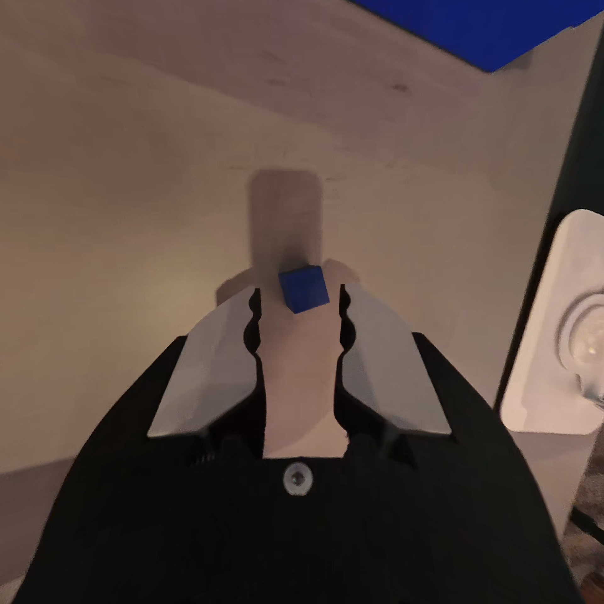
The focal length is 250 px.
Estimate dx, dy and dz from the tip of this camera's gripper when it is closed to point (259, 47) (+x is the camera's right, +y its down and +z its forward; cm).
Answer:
(-2.5, -15.0, 1.0)

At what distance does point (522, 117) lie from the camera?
209mm

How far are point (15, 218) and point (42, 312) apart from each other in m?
0.05

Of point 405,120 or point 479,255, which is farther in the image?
point 479,255

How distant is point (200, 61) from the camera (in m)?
0.15

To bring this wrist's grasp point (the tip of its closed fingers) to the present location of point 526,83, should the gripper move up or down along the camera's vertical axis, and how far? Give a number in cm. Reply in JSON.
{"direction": "up", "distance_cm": 17.0}

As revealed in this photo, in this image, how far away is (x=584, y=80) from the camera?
0.22m

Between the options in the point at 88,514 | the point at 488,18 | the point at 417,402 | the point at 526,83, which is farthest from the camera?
the point at 526,83

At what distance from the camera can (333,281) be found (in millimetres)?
194

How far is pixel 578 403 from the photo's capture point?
0.927 feet

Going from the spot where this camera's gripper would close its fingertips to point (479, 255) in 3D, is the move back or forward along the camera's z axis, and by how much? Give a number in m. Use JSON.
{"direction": "forward", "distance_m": 0.077}

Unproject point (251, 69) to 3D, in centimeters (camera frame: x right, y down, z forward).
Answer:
(-3.1, -14.4, 15.7)

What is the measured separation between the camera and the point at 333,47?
16.6 cm

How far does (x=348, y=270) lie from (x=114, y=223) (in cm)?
15.6

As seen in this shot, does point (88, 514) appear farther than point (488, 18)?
No

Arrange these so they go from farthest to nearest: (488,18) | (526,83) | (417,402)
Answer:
(526,83), (488,18), (417,402)

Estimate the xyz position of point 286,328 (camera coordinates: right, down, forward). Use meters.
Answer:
(-0.012, 0.020, 0.191)

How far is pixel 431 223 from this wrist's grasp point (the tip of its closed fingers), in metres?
0.14

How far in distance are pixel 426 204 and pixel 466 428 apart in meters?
0.19

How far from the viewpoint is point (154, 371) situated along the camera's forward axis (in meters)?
0.08

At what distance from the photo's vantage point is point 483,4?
0.15 m

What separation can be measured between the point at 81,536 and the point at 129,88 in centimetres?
19.9

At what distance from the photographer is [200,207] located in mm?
163

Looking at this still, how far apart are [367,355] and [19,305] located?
0.20 meters

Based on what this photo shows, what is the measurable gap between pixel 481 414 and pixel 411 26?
0.24 m

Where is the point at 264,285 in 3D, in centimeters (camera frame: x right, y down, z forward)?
(-2.7, -1.2, 18.2)
